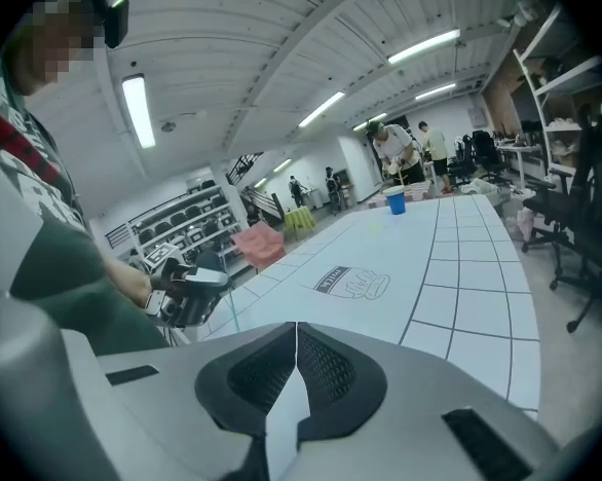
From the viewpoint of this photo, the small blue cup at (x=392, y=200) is 0.487 m away.
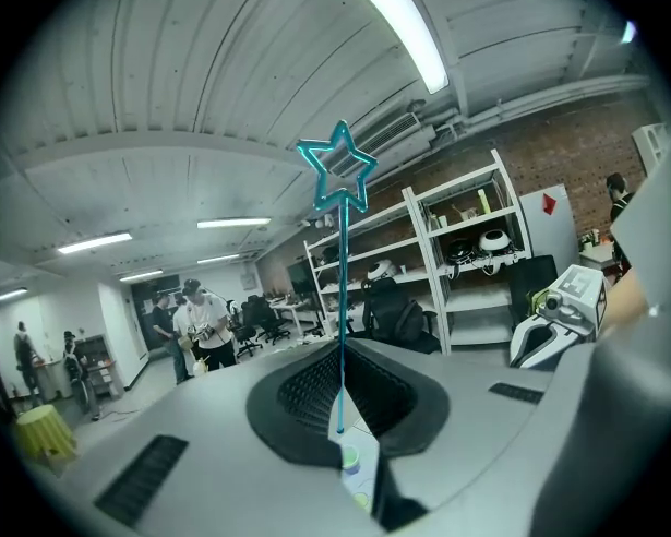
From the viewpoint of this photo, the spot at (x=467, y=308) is 1.500 m away.
